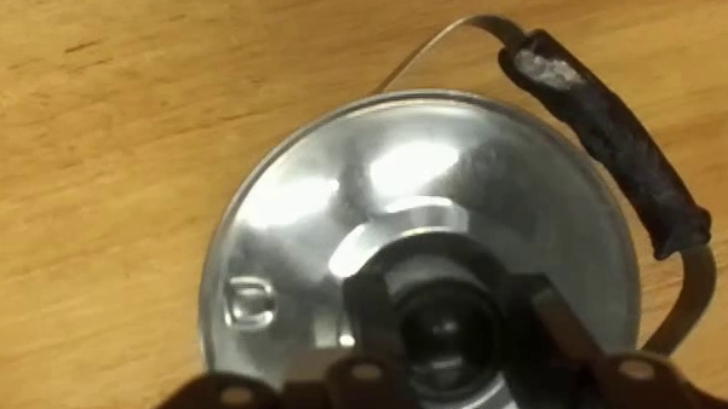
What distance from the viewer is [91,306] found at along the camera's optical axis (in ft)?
0.964

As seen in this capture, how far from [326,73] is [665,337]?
14.4 cm

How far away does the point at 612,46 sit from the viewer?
0.305m

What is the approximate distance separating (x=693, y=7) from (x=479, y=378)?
0.627 ft

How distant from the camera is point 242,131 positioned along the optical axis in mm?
291

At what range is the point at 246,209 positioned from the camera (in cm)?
17.7

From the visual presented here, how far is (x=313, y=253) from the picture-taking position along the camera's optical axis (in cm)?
17.7

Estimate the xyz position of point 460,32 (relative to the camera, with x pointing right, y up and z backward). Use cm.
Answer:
(3.1, 5.6, -29.7)

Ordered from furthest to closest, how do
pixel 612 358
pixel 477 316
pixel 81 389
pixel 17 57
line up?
pixel 81 389 > pixel 17 57 > pixel 477 316 > pixel 612 358

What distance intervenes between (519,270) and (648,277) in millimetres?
156

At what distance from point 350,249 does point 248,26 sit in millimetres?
131

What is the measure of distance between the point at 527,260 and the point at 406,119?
0.125ft

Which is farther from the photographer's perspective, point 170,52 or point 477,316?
point 170,52

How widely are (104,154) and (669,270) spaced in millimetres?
200

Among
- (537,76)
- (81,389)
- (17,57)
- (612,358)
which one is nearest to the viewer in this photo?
(612,358)

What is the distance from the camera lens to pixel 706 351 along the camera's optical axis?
330 millimetres

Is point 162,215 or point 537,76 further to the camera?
point 162,215

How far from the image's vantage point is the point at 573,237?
18.6 centimetres

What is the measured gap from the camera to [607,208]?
18.8 cm

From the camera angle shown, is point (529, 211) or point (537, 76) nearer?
point (529, 211)

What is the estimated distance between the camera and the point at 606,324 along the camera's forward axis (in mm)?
189

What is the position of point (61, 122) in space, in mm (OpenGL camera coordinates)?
(-98, 26, -281)

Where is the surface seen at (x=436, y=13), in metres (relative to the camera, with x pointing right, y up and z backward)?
(0.023, 0.062, -0.294)
